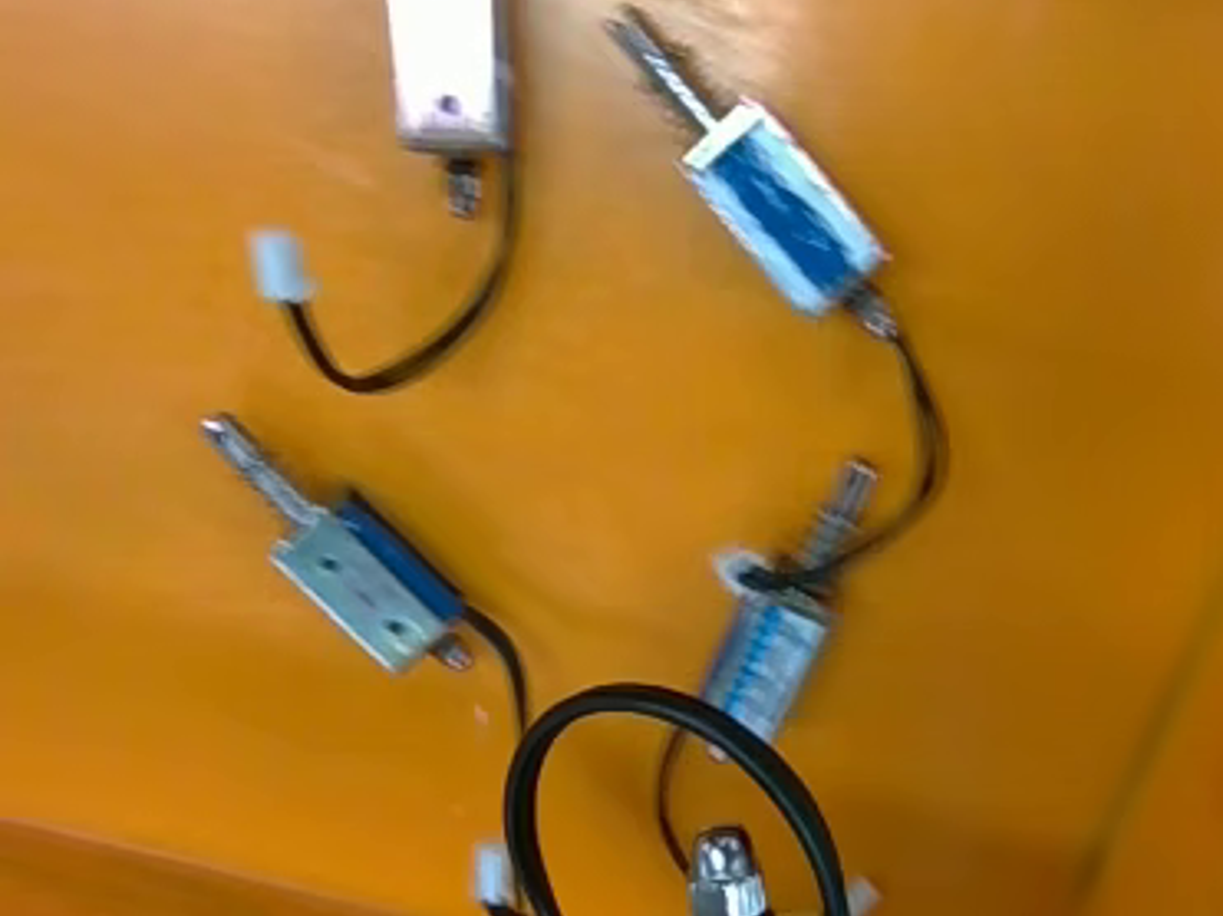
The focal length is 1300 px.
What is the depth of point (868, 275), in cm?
21.2
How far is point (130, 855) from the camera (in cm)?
26.0
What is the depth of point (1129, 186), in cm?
20.7
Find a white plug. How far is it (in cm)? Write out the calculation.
Location: (278, 265)
Endpoints: (275, 229), (285, 301)
Size in the image = sqrt((285 - 275)^2 + (301 - 229)^2) = 73 px
Actual size ≈ 1.1 cm
Distance from the camera = focal length * actual size / size in the image = 1300 * 1.1 / 73 = 19.6 cm
